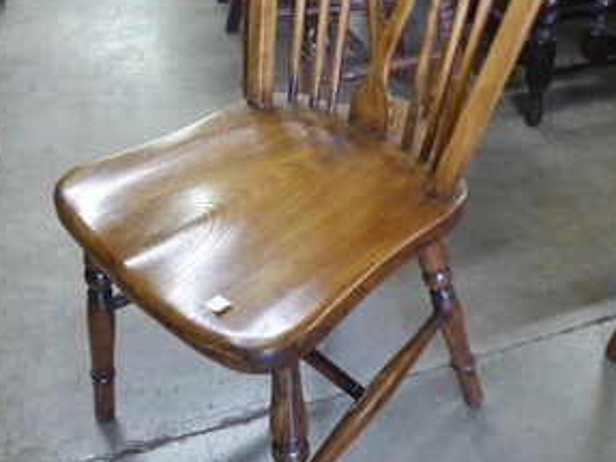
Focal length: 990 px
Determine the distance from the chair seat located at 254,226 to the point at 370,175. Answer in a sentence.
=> The distance of the chair seat located at 254,226 from the point at 370,175 is about 16.5cm.
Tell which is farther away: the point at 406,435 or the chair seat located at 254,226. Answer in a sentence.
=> Of the point at 406,435 and the chair seat located at 254,226, the one farther from the camera is the point at 406,435.
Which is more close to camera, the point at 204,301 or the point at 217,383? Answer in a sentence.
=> Of the point at 204,301 and the point at 217,383, nearest the camera position is the point at 204,301.
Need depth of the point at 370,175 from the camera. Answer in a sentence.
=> From the viewpoint of this photo, the point at 370,175 is 118.0cm away.
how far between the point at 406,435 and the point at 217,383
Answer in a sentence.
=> The distance separating the point at 406,435 and the point at 217,383 is roughly 30.6cm.
